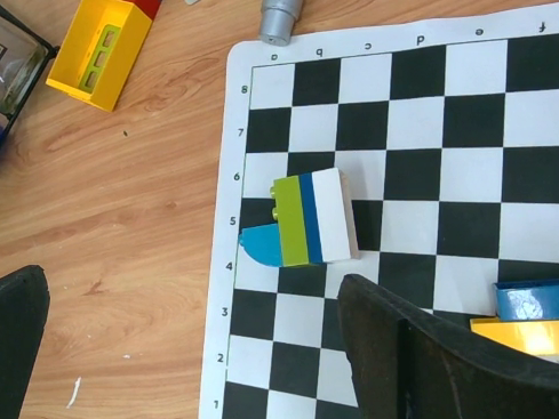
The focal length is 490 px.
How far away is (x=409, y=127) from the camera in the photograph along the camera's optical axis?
36.6cm

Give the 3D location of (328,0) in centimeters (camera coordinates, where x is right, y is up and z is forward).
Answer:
(3.8, 16.6, 40.0)

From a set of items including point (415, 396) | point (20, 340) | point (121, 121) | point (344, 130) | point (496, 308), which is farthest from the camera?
point (121, 121)

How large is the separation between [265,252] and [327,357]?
0.089m

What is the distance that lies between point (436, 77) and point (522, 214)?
110 millimetres

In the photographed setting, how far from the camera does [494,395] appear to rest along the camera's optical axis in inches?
2.75

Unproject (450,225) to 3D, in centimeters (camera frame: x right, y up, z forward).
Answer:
(11.4, -1.1, 34.9)

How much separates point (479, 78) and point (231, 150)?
18.8 cm

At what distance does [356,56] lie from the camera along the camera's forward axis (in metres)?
0.386

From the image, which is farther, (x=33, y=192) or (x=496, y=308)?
(x=33, y=192)

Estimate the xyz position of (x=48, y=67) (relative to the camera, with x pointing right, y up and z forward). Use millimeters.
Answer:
(-244, 151, 492)

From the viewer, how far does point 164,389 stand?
1.329 feet

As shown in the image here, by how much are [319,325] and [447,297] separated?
90 mm

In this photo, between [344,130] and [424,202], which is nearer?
[424,202]

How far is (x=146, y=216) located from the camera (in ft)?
1.417

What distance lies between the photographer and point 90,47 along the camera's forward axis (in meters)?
0.472

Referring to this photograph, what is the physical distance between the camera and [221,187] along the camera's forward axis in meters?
0.410

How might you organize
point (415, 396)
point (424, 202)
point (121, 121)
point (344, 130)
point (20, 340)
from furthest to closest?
1. point (121, 121)
2. point (344, 130)
3. point (424, 202)
4. point (20, 340)
5. point (415, 396)

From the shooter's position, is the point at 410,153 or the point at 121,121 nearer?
the point at 410,153

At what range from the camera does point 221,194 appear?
1.342 ft

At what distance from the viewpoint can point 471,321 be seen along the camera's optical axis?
12.45 inches

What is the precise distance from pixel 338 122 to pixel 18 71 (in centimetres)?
30.2

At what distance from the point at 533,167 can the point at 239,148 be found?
208 mm
